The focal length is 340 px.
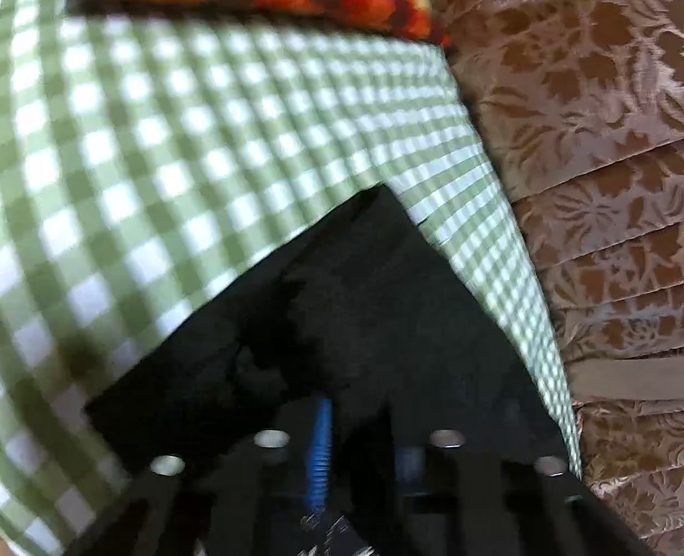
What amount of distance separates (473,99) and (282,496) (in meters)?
0.51

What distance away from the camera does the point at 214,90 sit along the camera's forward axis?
171 mm

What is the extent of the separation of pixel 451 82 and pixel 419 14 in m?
0.13

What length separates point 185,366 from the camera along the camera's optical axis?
0.433ft

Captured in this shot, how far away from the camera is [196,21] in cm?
15.7

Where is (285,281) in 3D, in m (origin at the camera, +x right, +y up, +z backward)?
(-0.029, -0.002, -0.172)

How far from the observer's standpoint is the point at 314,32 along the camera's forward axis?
0.769 feet

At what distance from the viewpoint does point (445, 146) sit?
0.36 metres

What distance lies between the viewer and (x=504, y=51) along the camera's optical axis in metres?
0.34

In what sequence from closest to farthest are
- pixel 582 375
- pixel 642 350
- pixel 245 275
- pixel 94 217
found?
pixel 94 217 < pixel 245 275 < pixel 642 350 < pixel 582 375

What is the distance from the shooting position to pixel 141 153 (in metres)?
0.14

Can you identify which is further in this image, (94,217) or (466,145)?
(466,145)

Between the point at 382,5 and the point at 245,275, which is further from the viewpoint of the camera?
the point at 382,5

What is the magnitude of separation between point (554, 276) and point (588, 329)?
117 mm

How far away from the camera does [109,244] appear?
11.6cm

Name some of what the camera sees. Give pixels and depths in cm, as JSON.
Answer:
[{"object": "checkered bedsheet", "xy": [137, 154], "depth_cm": 13.3}]

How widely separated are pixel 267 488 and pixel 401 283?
7.19 inches

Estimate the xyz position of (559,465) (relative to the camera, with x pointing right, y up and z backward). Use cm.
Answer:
(5.5, -4.7, -6.3)
